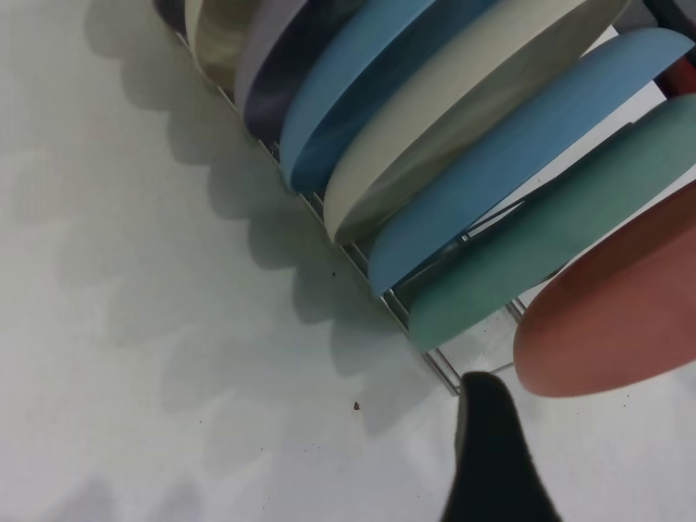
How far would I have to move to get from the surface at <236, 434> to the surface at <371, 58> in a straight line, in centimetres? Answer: It's about 18.5 centimetres.
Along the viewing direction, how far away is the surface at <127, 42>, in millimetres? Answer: It's 366 millimetres away.
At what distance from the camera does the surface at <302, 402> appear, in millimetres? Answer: Close to 345 millimetres.
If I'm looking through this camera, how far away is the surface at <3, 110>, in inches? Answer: 12.6 inches.
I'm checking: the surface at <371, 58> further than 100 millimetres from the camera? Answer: yep
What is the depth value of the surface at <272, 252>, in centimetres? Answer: Maybe 36.6 centimetres.
